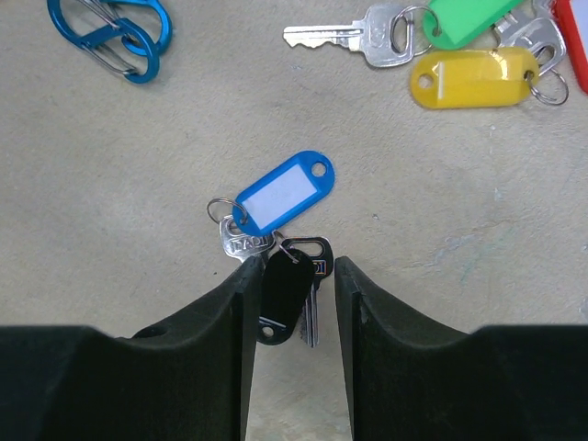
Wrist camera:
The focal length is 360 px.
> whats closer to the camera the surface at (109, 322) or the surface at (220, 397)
surface at (220, 397)
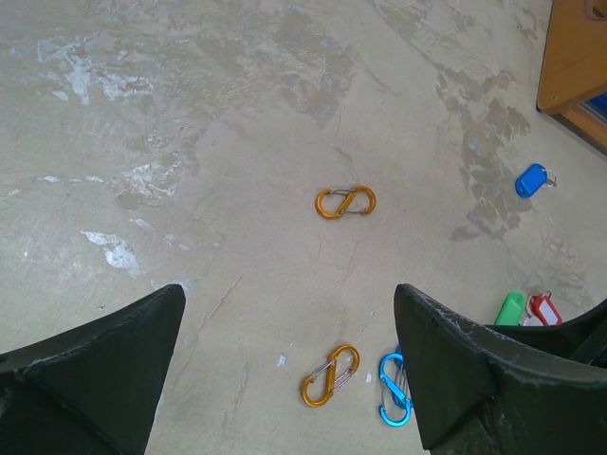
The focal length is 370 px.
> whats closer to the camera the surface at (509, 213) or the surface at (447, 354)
surface at (447, 354)
